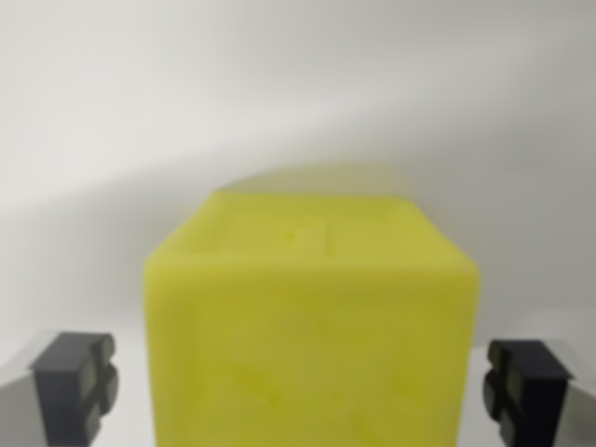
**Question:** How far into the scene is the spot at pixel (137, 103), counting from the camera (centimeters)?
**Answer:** 12.1 centimeters

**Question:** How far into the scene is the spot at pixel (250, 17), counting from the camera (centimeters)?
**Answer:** 11.5 centimeters

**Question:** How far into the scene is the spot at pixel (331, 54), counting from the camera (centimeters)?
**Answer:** 11.8 centimeters

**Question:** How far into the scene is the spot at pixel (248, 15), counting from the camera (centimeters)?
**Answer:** 11.5 centimeters

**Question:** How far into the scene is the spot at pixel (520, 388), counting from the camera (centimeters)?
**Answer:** 9.1 centimeters

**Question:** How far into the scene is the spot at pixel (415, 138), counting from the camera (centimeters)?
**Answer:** 12.3 centimeters

